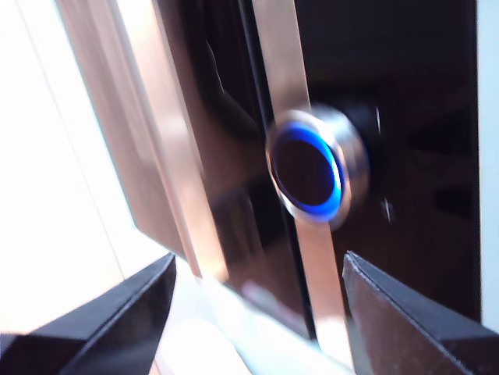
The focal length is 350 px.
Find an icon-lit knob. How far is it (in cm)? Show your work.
Location: (317, 162)
Opposite edges: (308, 110), (328, 222)
Size in the image = √((328 - 308)² + (222 - 110)²) = 114 px
Actual size ≈ 5.0 cm
Distance = focal length · actual size / size in the image = 350 · 5.0 / 114 = 15.4 cm
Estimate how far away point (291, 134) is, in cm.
15.7
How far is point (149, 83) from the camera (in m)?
0.185
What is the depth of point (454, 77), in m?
0.115
